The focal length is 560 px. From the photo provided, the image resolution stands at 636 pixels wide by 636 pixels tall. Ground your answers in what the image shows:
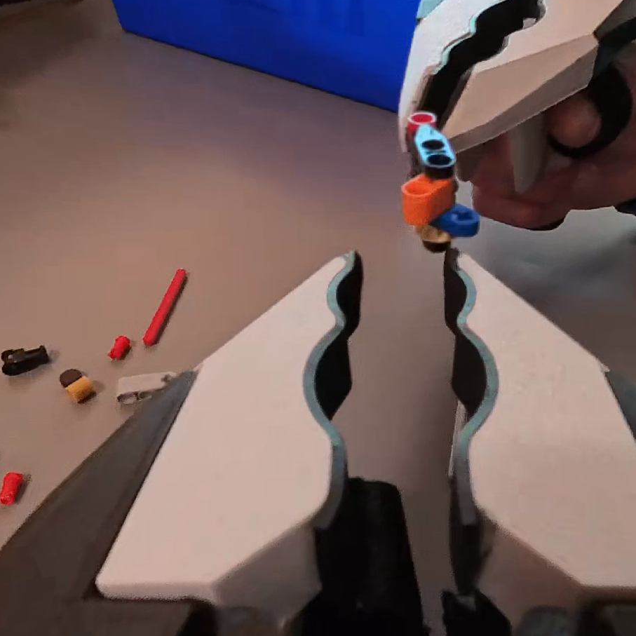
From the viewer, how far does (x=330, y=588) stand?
0.183 meters

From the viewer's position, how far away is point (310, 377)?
0.095 meters

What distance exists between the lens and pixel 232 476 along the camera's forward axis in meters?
0.078

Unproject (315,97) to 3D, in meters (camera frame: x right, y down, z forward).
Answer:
(0.005, -0.166, 0.435)

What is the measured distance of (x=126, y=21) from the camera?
19.65 inches

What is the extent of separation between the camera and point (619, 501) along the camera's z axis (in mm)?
67

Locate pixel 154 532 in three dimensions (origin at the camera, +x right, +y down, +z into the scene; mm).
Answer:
(-18, 26, 72)

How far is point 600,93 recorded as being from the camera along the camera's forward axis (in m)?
0.189

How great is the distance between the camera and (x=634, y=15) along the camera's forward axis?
0.160m

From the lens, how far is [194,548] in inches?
2.73

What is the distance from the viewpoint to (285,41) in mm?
427
